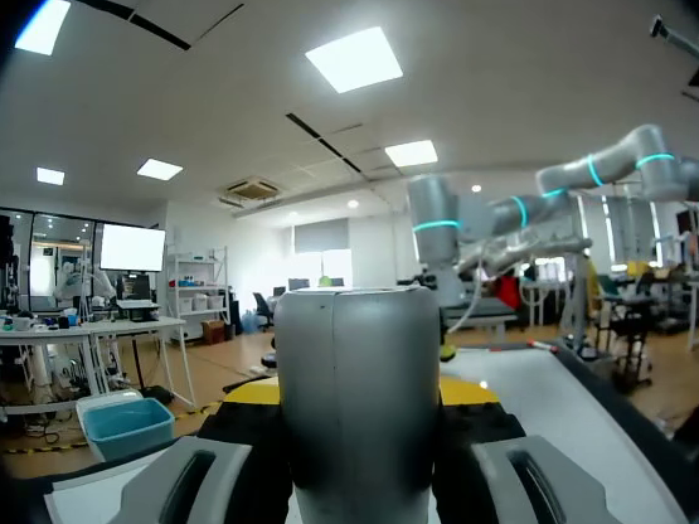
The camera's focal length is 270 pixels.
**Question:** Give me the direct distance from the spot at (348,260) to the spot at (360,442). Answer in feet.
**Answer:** 18 ft

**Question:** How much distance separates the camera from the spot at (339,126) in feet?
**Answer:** 9 ft

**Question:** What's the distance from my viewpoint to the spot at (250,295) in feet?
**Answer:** 18 ft

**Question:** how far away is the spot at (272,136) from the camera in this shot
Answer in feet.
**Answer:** 9 ft

